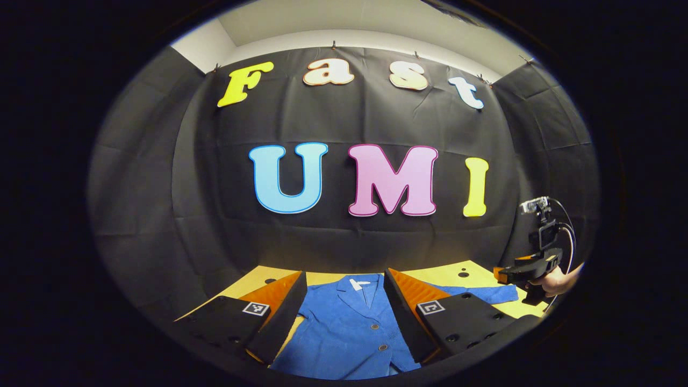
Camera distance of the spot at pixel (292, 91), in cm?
about 62.3 centimetres

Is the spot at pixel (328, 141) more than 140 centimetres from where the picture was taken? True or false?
false

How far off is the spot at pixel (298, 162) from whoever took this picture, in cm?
about 65.4 centimetres

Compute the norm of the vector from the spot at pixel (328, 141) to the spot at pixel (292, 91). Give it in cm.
about 35.8 centimetres

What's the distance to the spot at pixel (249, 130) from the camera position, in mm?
about 649 millimetres

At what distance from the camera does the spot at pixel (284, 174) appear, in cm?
about 66.2 centimetres

